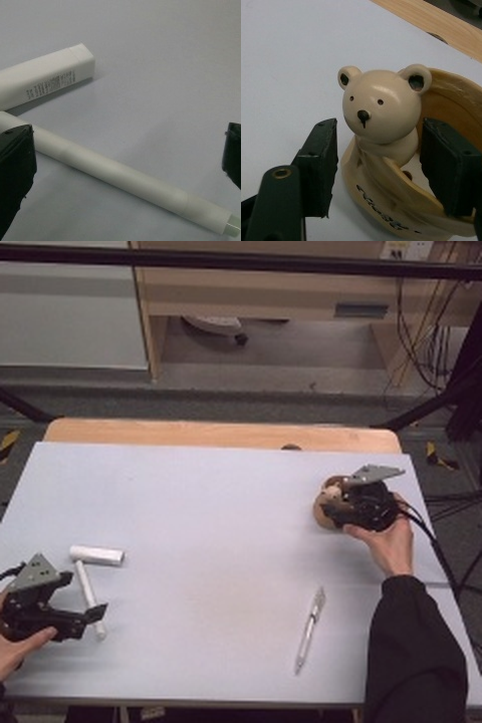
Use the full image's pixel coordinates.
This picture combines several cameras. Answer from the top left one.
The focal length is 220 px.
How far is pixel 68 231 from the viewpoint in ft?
0.354

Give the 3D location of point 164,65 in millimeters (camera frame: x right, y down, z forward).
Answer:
(36, -45, 184)

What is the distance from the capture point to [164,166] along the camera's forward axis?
13.5 cm

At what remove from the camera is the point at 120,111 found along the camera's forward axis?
152 mm

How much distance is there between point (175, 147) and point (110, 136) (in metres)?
0.043

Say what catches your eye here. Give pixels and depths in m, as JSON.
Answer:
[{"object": "white tube", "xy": [24, 83], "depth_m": 0.130}]

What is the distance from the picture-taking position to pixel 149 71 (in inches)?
6.98

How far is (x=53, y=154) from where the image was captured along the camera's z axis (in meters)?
0.121

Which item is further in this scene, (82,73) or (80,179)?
(82,73)

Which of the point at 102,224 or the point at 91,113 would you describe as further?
the point at 91,113

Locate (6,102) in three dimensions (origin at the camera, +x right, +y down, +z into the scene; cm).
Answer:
(-7.0, -1.1, 12.8)

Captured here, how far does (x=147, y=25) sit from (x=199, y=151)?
13.2 cm

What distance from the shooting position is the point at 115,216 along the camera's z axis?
11.5 cm

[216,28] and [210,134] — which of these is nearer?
[210,134]

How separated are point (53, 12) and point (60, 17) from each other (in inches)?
0.42

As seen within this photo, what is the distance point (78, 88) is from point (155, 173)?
80 mm

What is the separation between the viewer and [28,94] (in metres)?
0.136

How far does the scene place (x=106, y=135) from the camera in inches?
5.55
